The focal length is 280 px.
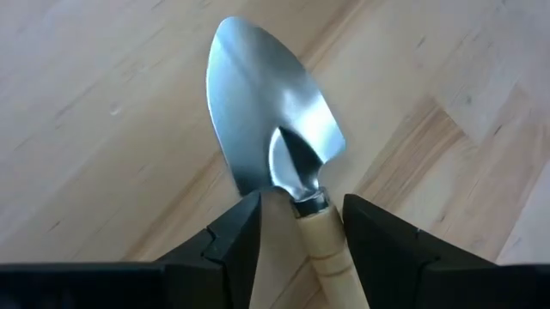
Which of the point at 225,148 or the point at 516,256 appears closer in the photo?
the point at 225,148

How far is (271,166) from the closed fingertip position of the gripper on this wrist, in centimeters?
2.4

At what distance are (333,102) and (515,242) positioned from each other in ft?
0.46

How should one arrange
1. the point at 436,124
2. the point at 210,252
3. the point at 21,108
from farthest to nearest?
the point at 436,124 > the point at 21,108 > the point at 210,252

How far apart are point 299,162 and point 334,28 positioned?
0.07 meters

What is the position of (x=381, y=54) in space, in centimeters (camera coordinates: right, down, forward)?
(5.6, -5.6, 15.0)

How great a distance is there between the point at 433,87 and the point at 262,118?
10.4 cm

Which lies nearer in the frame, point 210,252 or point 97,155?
point 210,252

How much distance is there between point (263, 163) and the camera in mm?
124

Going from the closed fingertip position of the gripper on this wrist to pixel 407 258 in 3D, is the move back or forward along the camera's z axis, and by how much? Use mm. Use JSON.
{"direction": "back", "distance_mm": 47}

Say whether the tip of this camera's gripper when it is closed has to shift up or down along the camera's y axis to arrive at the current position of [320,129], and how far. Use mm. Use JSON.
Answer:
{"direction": "up", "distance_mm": 32}

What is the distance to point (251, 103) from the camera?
0.406 ft

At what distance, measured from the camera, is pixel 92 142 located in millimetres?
112

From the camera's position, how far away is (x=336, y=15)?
14.4cm

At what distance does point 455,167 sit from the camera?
0.16 meters

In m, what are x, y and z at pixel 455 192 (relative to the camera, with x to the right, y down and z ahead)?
(0.101, 0.020, 0.156)

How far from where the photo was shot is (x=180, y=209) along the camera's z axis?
11.9 centimetres

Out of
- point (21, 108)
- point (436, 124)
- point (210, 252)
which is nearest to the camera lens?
point (210, 252)

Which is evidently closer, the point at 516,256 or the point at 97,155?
the point at 97,155

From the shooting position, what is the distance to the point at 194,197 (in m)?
0.12

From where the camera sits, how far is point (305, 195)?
0.400 ft

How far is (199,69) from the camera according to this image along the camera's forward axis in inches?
4.92

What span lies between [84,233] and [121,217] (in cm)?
1.4

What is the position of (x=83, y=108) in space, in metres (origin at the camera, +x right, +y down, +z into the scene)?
(-0.079, -0.020, 0.112)

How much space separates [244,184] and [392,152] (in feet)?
0.27

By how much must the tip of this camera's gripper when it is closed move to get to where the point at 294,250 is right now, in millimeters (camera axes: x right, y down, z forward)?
(-2, 25, 22)
